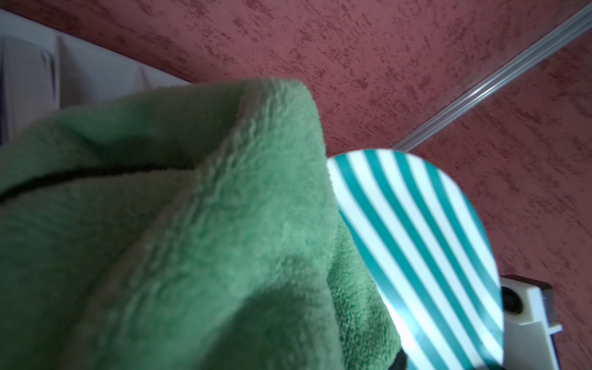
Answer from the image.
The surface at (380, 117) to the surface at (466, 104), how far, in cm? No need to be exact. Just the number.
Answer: 28
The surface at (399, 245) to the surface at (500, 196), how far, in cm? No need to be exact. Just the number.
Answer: 65
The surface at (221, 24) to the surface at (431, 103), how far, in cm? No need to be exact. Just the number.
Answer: 60
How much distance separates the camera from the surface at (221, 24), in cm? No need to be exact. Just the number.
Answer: 31
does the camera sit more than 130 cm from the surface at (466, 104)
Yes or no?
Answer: no
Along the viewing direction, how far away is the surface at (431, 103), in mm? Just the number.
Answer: 615
